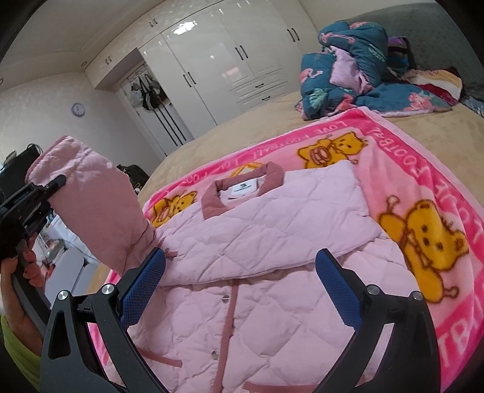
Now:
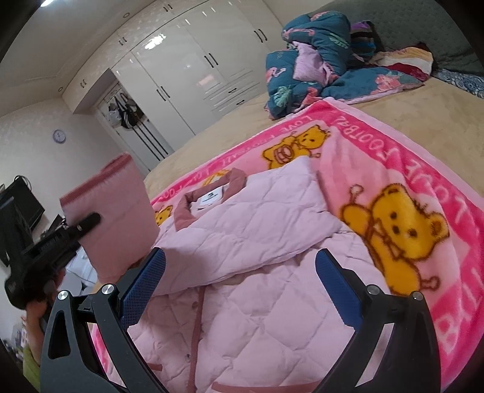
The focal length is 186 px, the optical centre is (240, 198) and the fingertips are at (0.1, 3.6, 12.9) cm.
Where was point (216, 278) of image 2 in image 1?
[256, 272]
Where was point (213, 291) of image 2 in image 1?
[249, 285]
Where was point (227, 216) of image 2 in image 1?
[268, 209]
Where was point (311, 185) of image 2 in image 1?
[356, 189]
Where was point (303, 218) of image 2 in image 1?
[349, 220]
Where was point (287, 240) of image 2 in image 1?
[335, 239]
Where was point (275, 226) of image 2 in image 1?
[323, 225]
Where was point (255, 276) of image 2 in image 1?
[298, 272]
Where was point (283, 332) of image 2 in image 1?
[328, 330]
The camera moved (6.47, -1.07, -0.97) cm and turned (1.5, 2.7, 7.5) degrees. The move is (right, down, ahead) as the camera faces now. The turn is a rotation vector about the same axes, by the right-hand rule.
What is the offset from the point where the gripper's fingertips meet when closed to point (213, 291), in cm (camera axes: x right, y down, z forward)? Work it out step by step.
In image 1: (249, 285)
Lens distortion: too large to triangulate
Depth by eye ≈ 27.9 cm
Right of the camera ≈ -4.5 cm
Down from the camera ≈ 15.4 cm
From the fingertips = (right, down, depth) - fingertips = (-4.5, 15.4, 27.9) - (0.1, 3.6, 12.9) = (-4.6, 11.8, 15.0) cm
Is that point where the fingertips would close? no
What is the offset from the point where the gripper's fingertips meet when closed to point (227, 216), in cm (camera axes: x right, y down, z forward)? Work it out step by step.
In image 1: (268, 209)
Lens distortion: small
Corrected for the turn = (268, 209) rotated by (-1.5, -2.7, -7.5) degrees = (261, 211)
Disparity in x = 261 - 227 = 34 px
Pixels from centre = 261 - 240 = 21 px
Depth = (focal length · move right - pixels from centre · move ahead) / disparity = (186 · 6.47 - 21 · (-0.97)) / 34 = (1203.42 - (-20.37)) / 34 = 1223.79 / 34 = 36.0 cm
Right of the camera ≈ -2.7 cm
Down from the camera ≈ 3.4 cm
From the fingertips = (right, down, depth) - fingertips = (-2.7, 3.4, 36.0) - (0.1, 3.6, 12.9) = (-2.8, -0.2, 23.1) cm
Is that point where the fingertips would close? no
